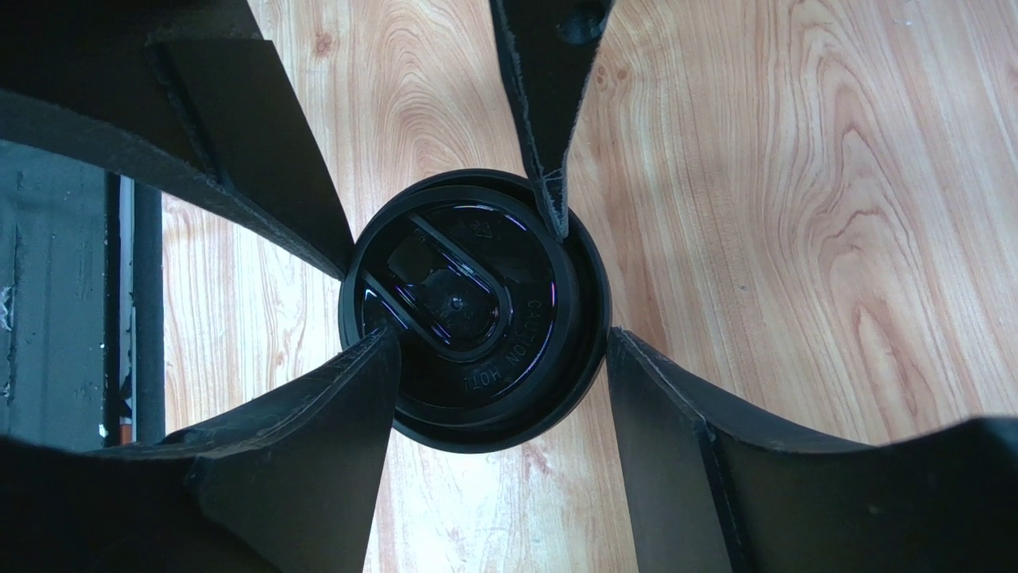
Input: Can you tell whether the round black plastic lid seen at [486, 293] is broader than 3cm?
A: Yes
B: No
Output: A
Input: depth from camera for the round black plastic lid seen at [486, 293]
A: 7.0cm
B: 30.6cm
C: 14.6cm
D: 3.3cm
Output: C
